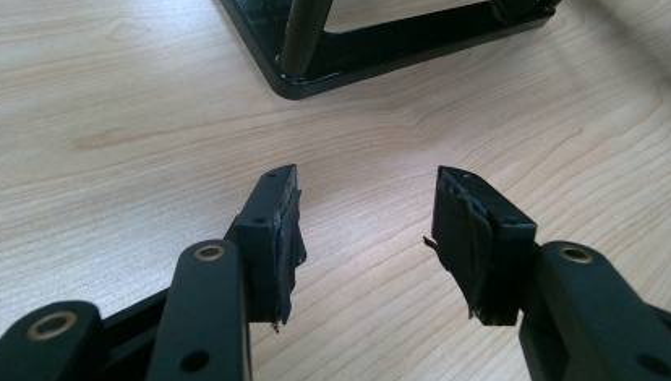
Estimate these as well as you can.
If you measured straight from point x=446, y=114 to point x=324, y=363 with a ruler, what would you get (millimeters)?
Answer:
164 mm
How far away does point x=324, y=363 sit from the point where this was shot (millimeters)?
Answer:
145 mm
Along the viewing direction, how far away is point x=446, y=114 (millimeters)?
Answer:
226 mm
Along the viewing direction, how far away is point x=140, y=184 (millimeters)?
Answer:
151 mm
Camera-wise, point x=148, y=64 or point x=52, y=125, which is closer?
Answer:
Point x=52, y=125
